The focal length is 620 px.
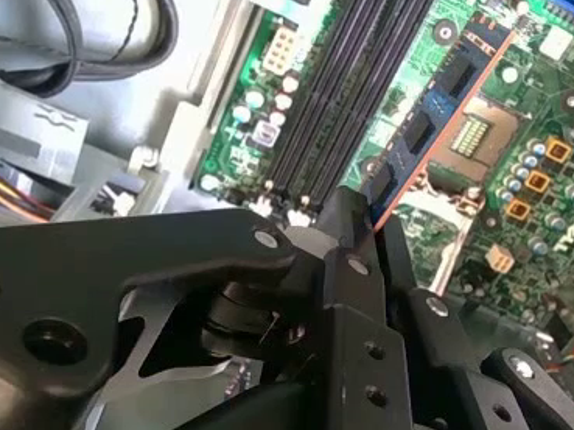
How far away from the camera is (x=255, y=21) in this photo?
0.975ft

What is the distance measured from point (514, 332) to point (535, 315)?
18 millimetres

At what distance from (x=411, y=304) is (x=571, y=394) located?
0.248m

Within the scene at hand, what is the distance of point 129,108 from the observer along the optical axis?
12.79 inches

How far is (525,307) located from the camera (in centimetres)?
35.7

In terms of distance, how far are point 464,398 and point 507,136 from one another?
0.812ft

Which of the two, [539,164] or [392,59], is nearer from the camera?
[392,59]

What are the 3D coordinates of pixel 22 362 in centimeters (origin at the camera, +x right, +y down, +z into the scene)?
(-2.8, 1.6, 6.7)

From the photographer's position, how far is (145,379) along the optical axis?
0.339 feet

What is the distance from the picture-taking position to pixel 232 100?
0.306 meters

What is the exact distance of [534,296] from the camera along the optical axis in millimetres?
354

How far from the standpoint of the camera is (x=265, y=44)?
297mm

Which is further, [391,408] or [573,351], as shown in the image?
[573,351]

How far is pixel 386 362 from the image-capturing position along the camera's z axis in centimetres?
8.8

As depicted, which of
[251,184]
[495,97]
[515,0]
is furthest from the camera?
[251,184]

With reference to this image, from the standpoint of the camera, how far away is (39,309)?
0.243 feet

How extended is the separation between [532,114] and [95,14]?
220 mm

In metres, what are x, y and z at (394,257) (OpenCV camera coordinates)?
(0.024, 0.010, 0.136)

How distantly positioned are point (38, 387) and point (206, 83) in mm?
267

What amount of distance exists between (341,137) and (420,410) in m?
0.224

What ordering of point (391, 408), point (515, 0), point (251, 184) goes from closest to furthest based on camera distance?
point (391, 408) < point (515, 0) < point (251, 184)

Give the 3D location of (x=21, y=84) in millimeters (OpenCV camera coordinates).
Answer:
(-122, -59, 295)

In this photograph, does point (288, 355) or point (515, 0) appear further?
point (515, 0)
